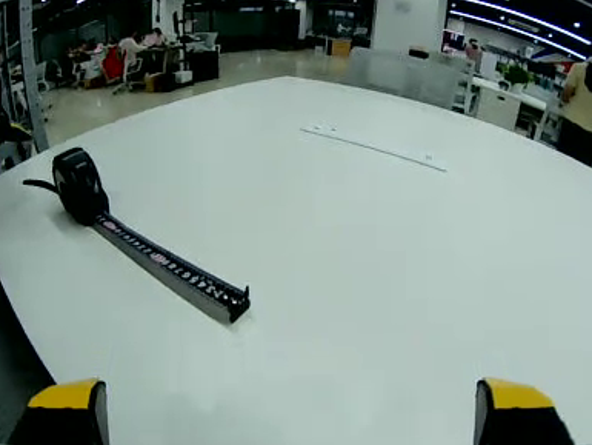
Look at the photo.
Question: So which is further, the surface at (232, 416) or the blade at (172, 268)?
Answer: The blade at (172, 268)

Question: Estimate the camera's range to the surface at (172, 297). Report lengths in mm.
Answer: 263 millimetres

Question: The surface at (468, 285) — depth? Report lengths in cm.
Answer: 29.3 centimetres

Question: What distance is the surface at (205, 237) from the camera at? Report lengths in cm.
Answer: 33.5 centimetres

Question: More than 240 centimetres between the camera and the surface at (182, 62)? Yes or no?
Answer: Yes

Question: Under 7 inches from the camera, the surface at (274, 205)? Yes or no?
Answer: No

